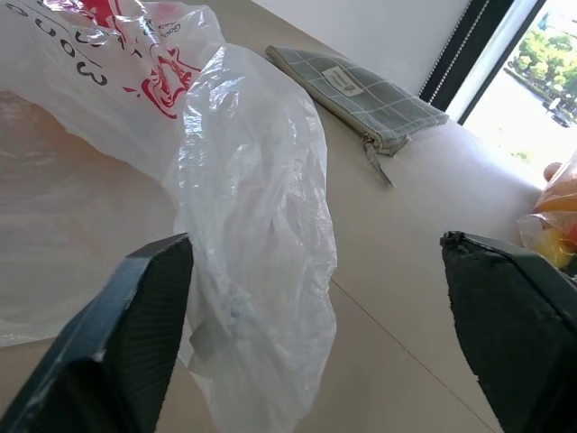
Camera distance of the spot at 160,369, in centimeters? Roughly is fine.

7

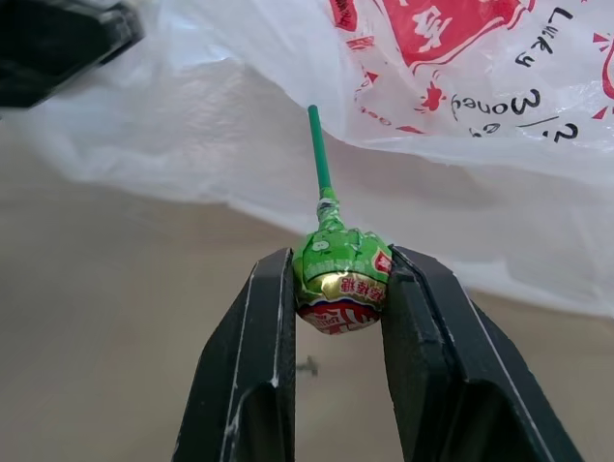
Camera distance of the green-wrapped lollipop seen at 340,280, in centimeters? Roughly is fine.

8

